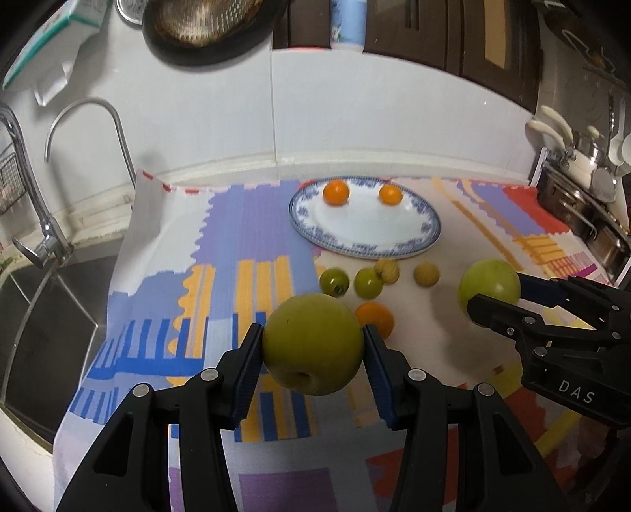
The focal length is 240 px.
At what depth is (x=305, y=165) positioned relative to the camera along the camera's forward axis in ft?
1.294

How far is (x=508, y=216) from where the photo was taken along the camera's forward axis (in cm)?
37.0

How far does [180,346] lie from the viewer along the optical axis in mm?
187

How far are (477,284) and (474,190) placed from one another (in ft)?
1.406

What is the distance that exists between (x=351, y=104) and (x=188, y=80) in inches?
10.80

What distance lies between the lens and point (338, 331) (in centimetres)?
9.7

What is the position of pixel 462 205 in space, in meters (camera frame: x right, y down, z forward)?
(0.280, -0.117, 0.382)

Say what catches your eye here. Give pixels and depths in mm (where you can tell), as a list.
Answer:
- patterned cloth (157, 299): 227 mm
- sink (35, 315)
- yellow-green apple (313, 342): 91 mm
- curved tap (119, 127)

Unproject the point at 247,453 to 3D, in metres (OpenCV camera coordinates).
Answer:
(-0.045, 0.129, 0.127)

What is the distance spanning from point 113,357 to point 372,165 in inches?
19.03

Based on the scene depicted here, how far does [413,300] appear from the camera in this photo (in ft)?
0.746

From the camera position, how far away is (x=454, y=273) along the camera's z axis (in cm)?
25.4

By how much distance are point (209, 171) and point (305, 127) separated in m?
0.182

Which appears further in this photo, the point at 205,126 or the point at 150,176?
the point at 205,126

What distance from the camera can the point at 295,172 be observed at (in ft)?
1.311

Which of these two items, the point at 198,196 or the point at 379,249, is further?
the point at 198,196

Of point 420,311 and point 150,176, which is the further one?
point 150,176

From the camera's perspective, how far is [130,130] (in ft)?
0.930
